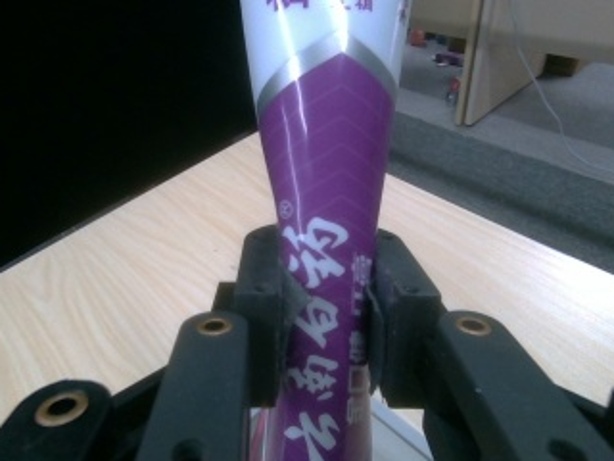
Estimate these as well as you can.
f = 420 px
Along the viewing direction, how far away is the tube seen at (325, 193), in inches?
The depth is 3.1 inches.
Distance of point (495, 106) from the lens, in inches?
It's about 73.6 inches away.
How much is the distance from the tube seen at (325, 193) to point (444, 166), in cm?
Around 165.4 centimeters.
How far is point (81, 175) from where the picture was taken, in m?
Around 0.533 meters.
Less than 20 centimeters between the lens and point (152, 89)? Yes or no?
No.
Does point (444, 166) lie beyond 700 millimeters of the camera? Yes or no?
Yes.
